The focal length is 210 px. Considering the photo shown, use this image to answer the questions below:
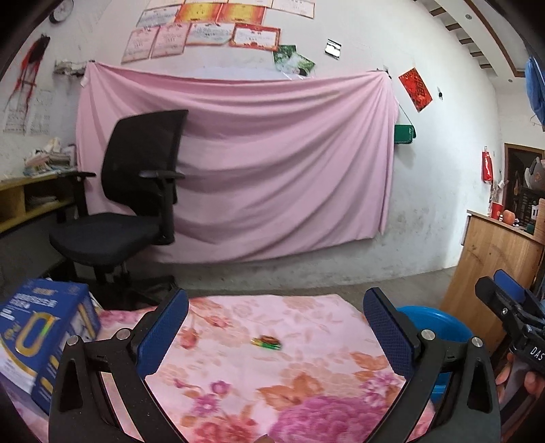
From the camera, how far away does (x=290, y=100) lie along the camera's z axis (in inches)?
34.90

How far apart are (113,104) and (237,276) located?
117.2 centimetres

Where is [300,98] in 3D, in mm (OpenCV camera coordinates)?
(134, -657, 895)

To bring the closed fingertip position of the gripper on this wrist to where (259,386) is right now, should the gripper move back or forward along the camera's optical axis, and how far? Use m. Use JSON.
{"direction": "forward", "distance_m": 0.047}

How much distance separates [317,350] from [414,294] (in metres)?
1.408

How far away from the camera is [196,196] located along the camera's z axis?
925 mm

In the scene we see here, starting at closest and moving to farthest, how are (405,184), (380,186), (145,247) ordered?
1. (145,247)
2. (380,186)
3. (405,184)

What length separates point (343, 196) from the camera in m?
1.068

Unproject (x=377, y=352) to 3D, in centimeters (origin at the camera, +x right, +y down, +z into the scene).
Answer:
(14.5, 17.1, 22.8)

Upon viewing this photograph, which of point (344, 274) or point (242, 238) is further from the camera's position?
point (344, 274)

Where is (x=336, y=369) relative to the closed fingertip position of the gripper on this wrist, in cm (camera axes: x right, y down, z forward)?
(7.9, 13.8, 7.9)

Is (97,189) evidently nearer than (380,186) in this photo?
Yes

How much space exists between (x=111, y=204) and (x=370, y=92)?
1.546 metres

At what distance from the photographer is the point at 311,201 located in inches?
40.98

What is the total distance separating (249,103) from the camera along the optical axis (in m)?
0.849

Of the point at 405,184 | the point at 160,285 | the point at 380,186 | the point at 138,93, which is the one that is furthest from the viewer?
the point at 405,184

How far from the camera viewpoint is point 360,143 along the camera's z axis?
100.9 centimetres

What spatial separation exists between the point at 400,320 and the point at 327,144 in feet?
3.545

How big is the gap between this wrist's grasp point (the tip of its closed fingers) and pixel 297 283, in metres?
1.163

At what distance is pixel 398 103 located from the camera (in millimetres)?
990

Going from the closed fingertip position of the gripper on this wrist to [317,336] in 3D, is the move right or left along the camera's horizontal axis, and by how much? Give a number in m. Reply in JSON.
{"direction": "right", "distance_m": 0.067}

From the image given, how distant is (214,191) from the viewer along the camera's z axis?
0.943 metres

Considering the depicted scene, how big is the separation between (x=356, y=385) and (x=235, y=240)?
0.902 meters

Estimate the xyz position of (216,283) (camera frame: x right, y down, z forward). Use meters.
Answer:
(-0.322, 0.304, 1.135)

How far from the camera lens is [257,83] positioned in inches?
32.58

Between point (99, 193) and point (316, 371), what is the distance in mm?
1100

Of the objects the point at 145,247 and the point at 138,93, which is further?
the point at 138,93
